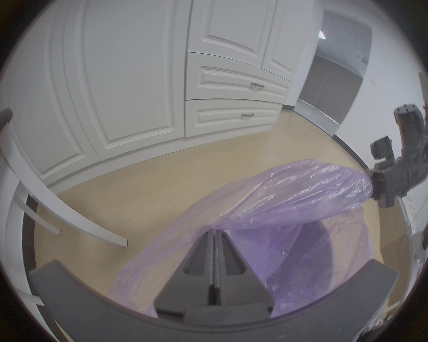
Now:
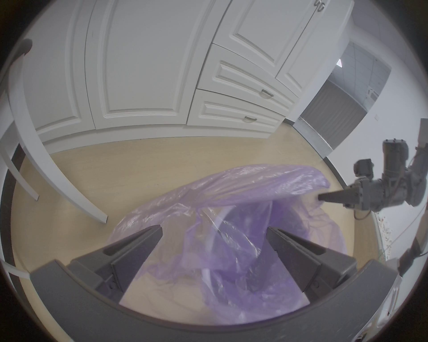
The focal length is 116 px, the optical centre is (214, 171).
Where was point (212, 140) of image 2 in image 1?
[214, 145]
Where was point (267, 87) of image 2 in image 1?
[255, 79]
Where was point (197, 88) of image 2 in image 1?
[186, 99]
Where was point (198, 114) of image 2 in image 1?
[194, 124]
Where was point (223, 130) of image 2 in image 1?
[223, 133]
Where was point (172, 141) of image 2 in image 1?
[175, 156]
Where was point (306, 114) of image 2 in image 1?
[304, 94]
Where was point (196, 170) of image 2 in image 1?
[204, 179]
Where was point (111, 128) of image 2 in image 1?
[115, 157]
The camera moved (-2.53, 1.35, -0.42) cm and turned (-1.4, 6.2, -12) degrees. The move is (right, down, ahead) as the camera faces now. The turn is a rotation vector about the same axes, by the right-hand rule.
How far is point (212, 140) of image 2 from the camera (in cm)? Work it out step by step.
Match in image 1: (214, 145)
Lens distortion: small
With the camera's turn undone = (214, 145) rotated by (1.4, -6.2, 12) degrees = (207, 141)
Shift in x = 207 − 212 = -5 px, too small to triangulate
Depth ≈ 66.6 cm
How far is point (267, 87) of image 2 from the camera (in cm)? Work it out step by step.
Match in image 1: (255, 79)
Lens distortion: too large to triangulate
Depth ≈ 50.1 cm
